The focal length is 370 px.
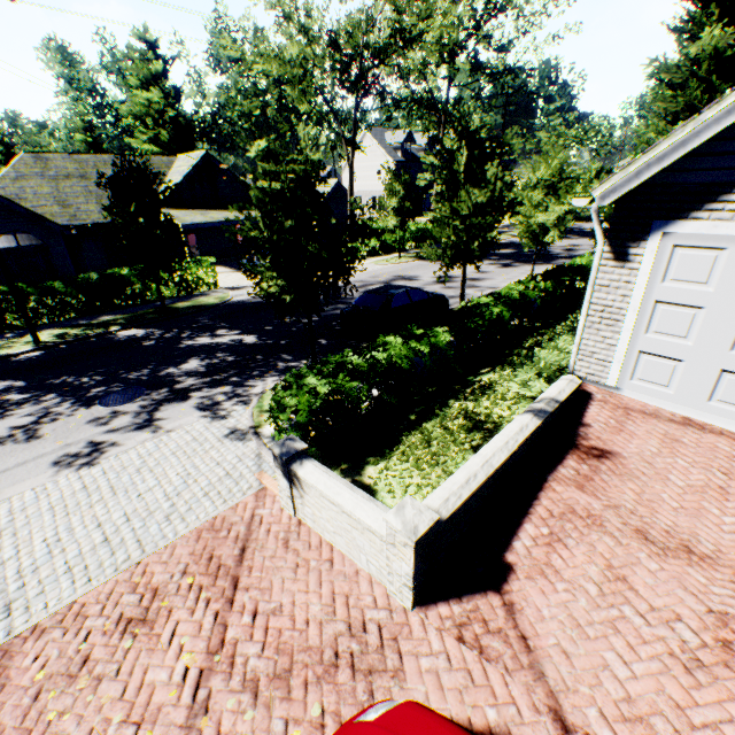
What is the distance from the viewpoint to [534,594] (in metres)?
4.20

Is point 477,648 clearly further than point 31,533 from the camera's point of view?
No

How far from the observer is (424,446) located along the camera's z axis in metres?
7.21

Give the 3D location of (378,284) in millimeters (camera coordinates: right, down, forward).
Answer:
(633, -4829, 21312)

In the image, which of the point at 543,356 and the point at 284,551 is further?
the point at 543,356

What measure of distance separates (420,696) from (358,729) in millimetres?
1181

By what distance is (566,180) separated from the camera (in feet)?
58.9

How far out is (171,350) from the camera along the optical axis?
43.5 feet

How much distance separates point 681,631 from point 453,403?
552 cm

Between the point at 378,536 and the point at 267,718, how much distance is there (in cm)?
197

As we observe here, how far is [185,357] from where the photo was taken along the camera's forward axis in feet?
41.5

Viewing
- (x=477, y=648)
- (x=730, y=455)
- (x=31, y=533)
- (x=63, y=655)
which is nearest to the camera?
(x=477, y=648)

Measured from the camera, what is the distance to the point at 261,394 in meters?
10.1

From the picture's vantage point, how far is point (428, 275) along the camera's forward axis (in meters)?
23.1

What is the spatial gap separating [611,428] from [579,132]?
210ft

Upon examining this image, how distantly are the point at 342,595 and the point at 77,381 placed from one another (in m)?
11.1

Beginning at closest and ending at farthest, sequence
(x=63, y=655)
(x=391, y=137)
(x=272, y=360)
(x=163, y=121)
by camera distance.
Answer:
(x=63, y=655)
(x=272, y=360)
(x=391, y=137)
(x=163, y=121)

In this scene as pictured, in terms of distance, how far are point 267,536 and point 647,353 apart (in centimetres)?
728

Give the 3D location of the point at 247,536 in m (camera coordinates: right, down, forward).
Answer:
(-1.92, 2.72, 5.89)

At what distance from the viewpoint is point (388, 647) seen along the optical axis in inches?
159

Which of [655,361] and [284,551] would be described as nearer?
[284,551]

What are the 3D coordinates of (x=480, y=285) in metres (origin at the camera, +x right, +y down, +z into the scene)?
(6.31, -4.58, 20.48)

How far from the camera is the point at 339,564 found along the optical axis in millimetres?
5156
